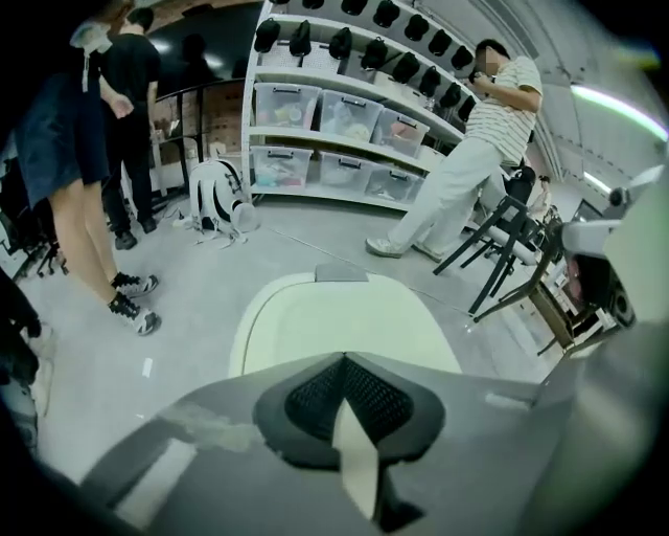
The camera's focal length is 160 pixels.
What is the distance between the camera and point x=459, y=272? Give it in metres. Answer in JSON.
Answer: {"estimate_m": 1.082}
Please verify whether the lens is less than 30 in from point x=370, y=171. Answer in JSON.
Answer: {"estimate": false}
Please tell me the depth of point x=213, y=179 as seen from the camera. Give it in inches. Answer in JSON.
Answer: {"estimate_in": 25.0}
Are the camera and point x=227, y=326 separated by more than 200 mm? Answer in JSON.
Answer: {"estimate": true}
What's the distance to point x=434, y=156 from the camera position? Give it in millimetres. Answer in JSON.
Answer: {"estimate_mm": 1102}
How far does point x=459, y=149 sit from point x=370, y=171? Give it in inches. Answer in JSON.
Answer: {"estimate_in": 25.7}
